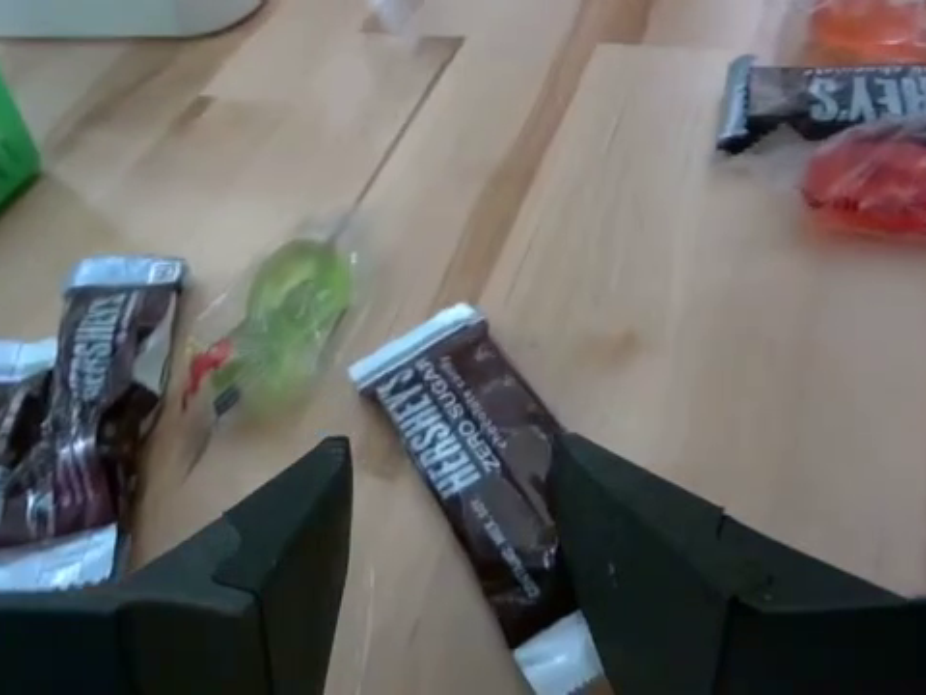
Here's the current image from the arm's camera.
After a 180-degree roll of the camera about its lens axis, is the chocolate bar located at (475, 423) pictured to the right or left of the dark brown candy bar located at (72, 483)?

Left

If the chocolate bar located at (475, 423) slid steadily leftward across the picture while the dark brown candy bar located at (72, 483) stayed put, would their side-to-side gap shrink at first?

Yes

